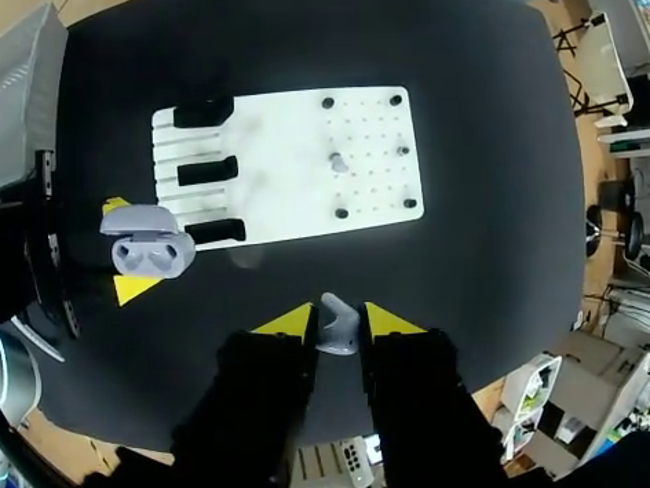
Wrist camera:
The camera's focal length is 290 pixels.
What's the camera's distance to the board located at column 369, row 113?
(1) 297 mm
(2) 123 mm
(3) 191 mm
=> (1)
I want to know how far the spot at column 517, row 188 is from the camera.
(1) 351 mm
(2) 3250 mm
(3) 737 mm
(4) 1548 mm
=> (1)
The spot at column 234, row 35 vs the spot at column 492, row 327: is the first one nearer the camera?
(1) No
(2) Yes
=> (2)
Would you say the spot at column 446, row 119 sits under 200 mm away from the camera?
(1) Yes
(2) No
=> (2)
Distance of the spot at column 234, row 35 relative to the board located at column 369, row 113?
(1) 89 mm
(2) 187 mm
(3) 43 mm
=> (2)
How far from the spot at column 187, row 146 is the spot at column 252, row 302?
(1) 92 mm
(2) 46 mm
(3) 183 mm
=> (3)
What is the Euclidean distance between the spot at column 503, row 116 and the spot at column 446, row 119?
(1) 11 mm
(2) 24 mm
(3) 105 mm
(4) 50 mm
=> (3)
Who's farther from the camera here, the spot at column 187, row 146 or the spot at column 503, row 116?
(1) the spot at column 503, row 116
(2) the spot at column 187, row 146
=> (1)
